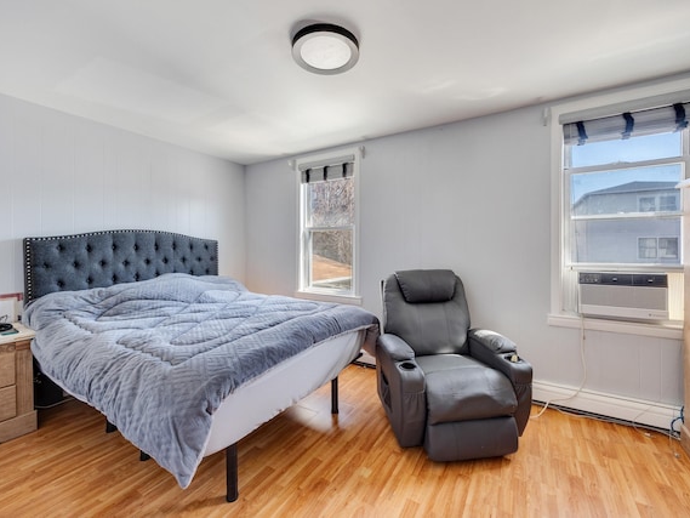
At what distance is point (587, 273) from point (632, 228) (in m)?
0.44

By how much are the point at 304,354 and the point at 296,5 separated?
174cm

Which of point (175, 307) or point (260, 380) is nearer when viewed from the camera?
point (260, 380)

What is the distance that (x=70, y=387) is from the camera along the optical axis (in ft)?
5.24

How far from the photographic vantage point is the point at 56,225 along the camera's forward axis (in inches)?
98.8

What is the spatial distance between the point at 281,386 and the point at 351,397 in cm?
111

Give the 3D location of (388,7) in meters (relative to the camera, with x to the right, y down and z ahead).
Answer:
(0.20, -1.16, 1.45)

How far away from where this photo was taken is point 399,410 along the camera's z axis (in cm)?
179

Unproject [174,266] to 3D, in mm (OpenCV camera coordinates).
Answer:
(-1763, 74, 3240)

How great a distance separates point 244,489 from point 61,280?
2.14 m

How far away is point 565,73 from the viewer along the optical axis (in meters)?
2.00

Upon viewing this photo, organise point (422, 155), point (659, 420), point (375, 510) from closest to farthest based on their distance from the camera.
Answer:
point (375, 510), point (659, 420), point (422, 155)

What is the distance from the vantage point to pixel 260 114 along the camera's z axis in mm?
2595

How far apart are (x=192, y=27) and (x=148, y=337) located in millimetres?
1590

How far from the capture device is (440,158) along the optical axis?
283 cm

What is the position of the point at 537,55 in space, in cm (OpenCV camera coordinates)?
(111, -118, 181)

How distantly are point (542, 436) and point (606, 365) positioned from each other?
0.73m

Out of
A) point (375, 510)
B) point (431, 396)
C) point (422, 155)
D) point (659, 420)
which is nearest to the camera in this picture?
point (375, 510)

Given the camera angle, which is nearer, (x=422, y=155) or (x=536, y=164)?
(x=536, y=164)

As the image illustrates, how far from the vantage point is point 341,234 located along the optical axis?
3.51 metres

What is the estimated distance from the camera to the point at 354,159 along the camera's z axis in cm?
328

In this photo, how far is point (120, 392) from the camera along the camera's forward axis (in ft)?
4.26

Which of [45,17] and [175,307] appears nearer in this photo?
[45,17]
